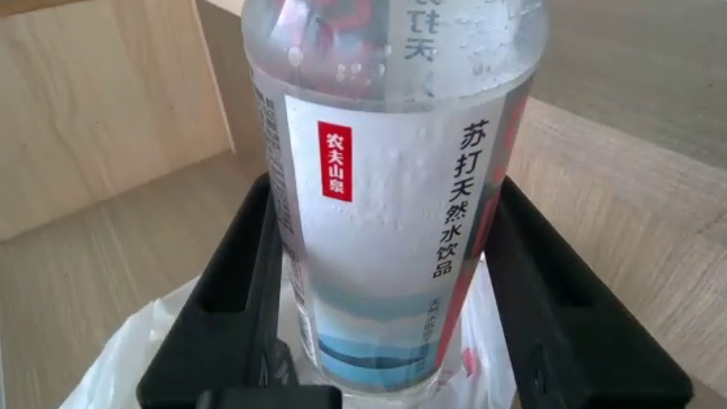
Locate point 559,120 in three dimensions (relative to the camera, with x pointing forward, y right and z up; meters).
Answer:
(0.182, 0.081, 0.035)

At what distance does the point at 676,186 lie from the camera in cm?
15.7

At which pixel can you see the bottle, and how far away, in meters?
[396, 166], 0.074 meters

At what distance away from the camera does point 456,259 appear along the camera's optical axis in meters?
0.099

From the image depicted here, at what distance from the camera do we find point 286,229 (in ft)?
0.322

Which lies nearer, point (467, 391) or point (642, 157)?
point (642, 157)

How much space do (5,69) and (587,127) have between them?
0.561m

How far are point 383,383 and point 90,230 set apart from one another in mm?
534

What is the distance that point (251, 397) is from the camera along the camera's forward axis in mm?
60

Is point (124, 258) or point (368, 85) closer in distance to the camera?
point (368, 85)

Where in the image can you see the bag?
[133, 375]

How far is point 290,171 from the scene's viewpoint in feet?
0.271

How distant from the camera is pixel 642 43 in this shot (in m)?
0.228

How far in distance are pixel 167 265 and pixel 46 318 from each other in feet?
0.418

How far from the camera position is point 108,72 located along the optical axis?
0.503m

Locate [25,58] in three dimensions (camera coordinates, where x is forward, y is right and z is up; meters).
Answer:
(0.448, -0.373, 0.162)

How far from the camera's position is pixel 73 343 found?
401mm

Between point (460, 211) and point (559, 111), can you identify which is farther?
point (559, 111)

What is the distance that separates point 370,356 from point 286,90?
0.079 m
